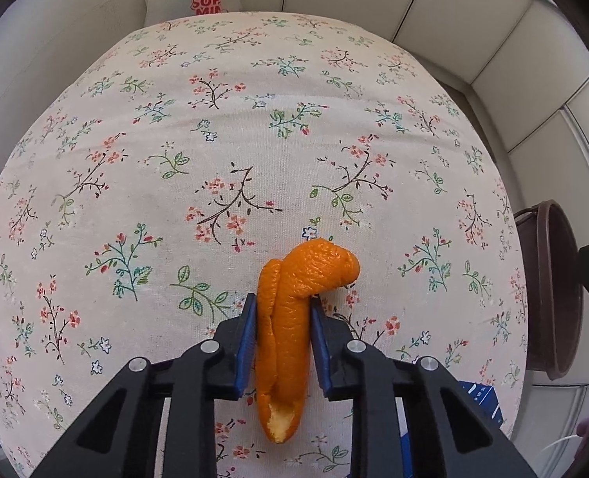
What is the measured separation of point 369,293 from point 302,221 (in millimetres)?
58

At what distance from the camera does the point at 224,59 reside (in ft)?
0.597

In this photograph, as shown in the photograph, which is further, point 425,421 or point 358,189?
point 358,189

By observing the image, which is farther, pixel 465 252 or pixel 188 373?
pixel 465 252

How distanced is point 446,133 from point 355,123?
116 mm

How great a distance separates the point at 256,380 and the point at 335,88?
0.752ft

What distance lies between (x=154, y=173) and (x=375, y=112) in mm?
186

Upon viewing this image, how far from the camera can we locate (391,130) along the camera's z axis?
7.12 inches

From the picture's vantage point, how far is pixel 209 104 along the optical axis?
6.29 inches

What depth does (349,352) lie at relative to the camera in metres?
0.075

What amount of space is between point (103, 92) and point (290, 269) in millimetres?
260

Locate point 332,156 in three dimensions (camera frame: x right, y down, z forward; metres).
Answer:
(0.027, -0.058, 0.161)

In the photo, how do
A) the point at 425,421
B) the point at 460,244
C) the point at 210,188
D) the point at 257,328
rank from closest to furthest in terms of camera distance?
the point at 425,421
the point at 257,328
the point at 210,188
the point at 460,244

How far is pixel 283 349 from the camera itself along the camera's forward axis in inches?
3.88

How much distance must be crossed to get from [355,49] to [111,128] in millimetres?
283

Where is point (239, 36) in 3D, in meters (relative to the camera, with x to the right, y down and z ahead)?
(-0.060, -0.237, 0.202)

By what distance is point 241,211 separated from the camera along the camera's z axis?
138mm

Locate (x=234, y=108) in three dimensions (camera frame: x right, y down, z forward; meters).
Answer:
(-0.045, -0.101, 0.162)

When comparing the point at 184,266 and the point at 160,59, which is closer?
the point at 184,266

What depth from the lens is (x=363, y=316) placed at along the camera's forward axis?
0.131 meters

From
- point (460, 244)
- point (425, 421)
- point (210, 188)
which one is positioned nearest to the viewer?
point (425, 421)

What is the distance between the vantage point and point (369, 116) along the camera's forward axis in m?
0.182

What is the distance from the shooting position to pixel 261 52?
0.193m
